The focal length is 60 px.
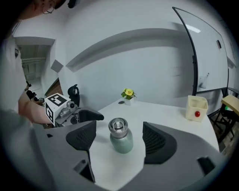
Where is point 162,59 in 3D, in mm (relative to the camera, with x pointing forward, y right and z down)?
(517, 520, -428)

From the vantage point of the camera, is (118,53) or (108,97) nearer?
(118,53)

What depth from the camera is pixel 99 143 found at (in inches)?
8.28

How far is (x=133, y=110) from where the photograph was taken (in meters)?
0.421

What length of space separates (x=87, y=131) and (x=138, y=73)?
0.723m

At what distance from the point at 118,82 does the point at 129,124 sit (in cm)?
57.1

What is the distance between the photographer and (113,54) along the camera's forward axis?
643mm

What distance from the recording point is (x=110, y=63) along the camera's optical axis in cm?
69.5

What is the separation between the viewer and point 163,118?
0.267 metres

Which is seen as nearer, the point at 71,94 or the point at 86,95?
the point at 71,94

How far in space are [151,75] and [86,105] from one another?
4.276 feet

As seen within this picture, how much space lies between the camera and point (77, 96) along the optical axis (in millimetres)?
646

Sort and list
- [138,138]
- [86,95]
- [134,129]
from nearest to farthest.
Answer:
[138,138] → [134,129] → [86,95]

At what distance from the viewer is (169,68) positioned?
531 mm

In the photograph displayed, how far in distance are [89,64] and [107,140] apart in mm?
987

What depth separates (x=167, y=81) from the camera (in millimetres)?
587

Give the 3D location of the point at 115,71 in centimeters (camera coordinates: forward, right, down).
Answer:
(71.4, -5.3, -31.6)
